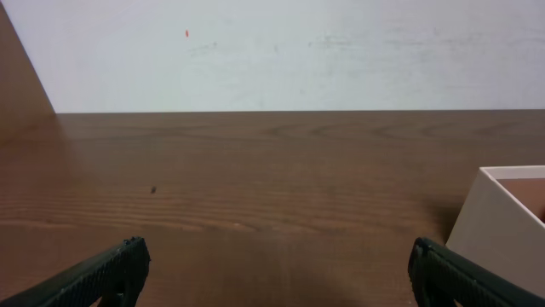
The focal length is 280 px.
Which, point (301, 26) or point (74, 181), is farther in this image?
point (301, 26)

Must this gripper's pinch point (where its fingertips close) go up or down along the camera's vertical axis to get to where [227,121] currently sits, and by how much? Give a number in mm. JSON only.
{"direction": "up", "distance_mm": 101}

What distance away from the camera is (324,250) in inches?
11.66

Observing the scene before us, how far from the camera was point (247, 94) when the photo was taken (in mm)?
595

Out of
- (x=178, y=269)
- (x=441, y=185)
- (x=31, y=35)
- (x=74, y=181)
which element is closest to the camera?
(x=178, y=269)

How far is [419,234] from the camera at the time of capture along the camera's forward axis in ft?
1.020

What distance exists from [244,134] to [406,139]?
0.294 m

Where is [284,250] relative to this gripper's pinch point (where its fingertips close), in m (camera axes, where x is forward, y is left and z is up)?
(0.202, -0.012, -0.070)

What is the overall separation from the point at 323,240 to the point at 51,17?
653mm

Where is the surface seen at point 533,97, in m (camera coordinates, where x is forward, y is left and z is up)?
(0.573, -0.541, 0.118)

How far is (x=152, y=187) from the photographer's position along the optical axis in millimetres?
397

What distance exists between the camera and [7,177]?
1.399 feet

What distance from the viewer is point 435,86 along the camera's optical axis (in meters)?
0.568

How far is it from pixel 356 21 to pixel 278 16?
0.146 metres

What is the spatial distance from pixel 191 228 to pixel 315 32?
0.415m

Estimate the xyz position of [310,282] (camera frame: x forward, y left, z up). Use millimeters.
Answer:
(265, -34, -123)

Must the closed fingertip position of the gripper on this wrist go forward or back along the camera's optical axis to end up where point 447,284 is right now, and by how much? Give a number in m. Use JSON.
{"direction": "back", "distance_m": 0.022}

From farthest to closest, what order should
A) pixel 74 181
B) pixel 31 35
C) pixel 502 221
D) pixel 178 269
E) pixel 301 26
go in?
pixel 31 35, pixel 301 26, pixel 74 181, pixel 178 269, pixel 502 221

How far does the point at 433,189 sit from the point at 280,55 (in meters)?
0.364

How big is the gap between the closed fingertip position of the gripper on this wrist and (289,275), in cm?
19.7

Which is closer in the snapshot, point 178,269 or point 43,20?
point 178,269

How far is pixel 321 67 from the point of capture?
1.830 ft

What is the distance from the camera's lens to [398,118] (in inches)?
22.33

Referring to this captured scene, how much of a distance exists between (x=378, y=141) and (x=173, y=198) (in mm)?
352

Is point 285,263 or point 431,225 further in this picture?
point 431,225

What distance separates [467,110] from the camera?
59.0cm

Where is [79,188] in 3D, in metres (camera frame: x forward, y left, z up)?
(0.400, 0.285, -0.049)
